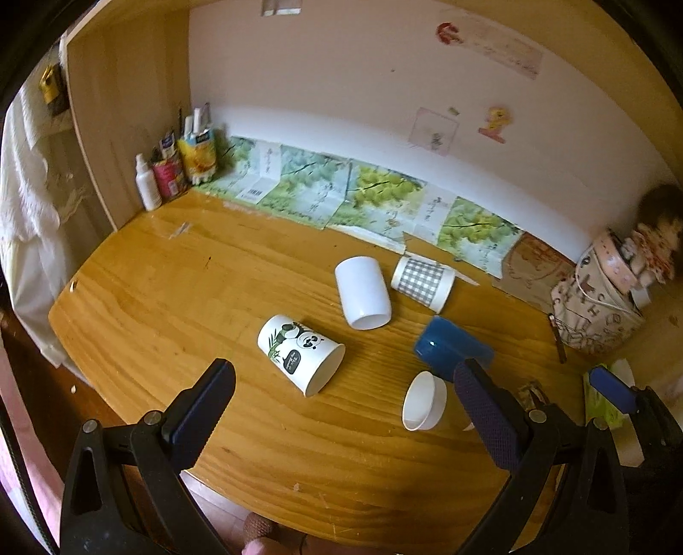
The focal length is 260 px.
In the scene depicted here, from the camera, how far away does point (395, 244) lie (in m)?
0.469

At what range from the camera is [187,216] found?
1.489 ft

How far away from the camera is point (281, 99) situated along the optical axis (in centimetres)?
39.8

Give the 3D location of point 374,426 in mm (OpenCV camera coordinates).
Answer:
(39, 170, 282)

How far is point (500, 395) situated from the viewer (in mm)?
74

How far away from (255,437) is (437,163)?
0.495 metres

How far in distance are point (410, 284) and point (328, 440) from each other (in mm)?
237

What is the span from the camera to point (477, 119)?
31.4 cm

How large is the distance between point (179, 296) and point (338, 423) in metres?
0.293

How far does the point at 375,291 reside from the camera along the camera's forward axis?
0.338 m

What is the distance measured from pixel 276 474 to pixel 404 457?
0.499ft

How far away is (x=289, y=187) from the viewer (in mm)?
540

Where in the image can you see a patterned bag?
(598,308)

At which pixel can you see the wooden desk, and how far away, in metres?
(171,299), 0.342 metres

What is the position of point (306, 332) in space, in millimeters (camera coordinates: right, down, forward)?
(-39, 52, 284)

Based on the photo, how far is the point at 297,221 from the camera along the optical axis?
476 mm

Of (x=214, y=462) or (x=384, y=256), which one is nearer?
(x=214, y=462)

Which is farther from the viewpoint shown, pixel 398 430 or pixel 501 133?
pixel 501 133

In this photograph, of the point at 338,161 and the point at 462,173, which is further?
the point at 338,161
